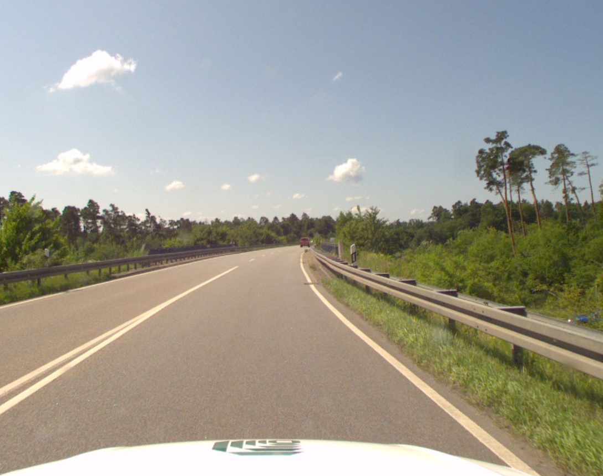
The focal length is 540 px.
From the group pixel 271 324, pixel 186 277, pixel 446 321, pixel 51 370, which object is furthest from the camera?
pixel 186 277

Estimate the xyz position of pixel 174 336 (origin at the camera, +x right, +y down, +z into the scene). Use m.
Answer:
(-2.06, 1.54, 8.40)

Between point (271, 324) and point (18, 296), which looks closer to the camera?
point (271, 324)

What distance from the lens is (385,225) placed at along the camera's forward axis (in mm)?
73659

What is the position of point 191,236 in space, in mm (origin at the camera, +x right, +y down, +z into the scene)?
(-16081, -226, 75150)

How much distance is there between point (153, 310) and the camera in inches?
457

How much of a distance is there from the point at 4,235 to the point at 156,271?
8065 millimetres

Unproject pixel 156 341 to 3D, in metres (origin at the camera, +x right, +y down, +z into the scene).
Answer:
(-2.27, 1.57, 8.06)

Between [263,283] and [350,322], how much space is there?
30.5ft

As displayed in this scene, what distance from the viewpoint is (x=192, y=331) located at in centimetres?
892

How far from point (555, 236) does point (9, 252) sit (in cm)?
6706

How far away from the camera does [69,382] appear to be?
18.7ft

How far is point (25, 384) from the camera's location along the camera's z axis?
18.3 ft

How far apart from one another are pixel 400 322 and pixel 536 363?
9.86 feet

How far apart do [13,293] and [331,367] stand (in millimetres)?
11326

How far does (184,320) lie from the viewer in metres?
10.1

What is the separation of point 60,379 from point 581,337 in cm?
508

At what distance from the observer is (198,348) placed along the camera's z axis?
7.46 m

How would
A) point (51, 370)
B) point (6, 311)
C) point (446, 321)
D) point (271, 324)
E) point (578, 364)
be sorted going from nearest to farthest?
point (578, 364) < point (51, 370) < point (446, 321) < point (271, 324) < point (6, 311)

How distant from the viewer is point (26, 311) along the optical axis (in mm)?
11540

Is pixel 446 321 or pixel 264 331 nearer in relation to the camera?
pixel 446 321

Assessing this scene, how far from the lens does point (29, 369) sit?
20.5 ft

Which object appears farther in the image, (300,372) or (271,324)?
(271,324)
